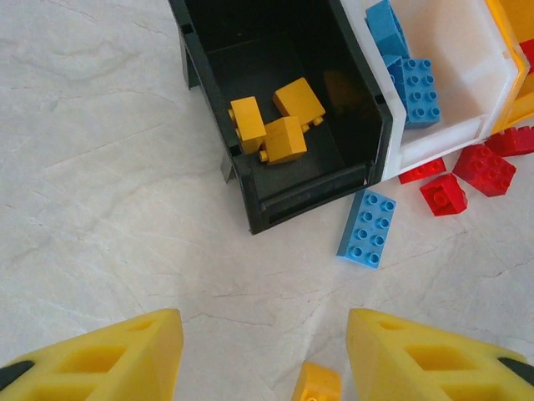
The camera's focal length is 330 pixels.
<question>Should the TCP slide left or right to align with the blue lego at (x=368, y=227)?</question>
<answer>From what I can see, right.</answer>
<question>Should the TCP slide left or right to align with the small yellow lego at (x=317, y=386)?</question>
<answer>From what I can see, right.</answer>
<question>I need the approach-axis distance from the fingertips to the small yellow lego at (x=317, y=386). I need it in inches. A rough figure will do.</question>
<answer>Looks like 4 in.</answer>
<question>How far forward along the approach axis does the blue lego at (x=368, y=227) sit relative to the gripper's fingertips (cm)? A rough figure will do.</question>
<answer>Around 18 cm forward.</answer>
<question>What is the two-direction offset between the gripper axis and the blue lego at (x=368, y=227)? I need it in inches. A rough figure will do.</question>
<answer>The gripper should go 4 in right and 3 in down.</answer>
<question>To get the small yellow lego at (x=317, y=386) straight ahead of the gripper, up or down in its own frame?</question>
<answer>Shift down.</answer>
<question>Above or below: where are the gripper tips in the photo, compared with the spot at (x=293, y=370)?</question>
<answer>The gripper tips appear above the spot at (x=293, y=370) in the photo.</answer>
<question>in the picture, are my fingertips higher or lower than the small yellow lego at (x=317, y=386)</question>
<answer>In the picture, the fingertips appear higher than the small yellow lego at (x=317, y=386).</answer>
